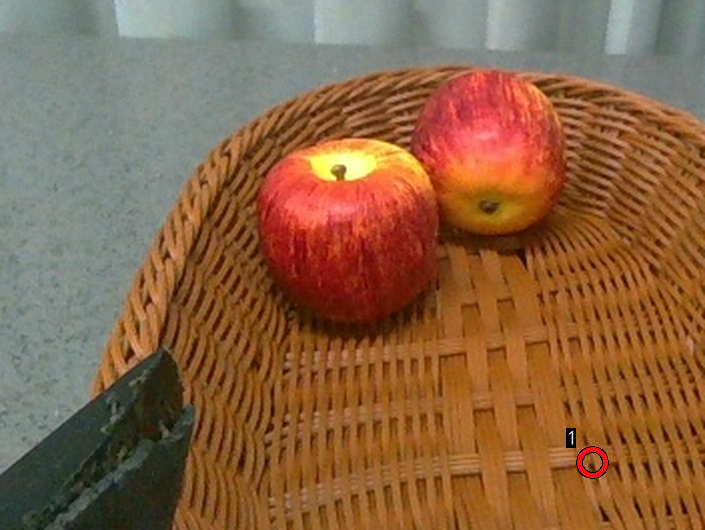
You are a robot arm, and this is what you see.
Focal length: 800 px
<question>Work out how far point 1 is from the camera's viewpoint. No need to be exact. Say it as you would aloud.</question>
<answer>two hundred sixty-six millimetres</answer>
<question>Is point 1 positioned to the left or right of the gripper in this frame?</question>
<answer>right</answer>
